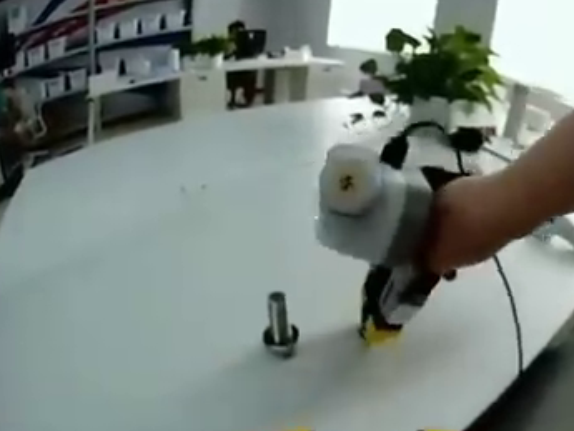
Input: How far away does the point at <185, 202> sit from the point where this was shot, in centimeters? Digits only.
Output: 62.6
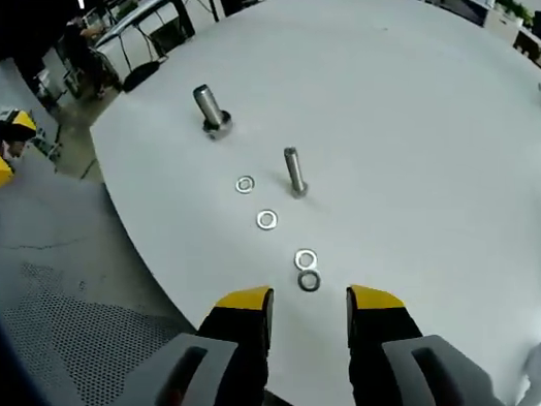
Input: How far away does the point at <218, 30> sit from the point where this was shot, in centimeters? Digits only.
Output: 44.9
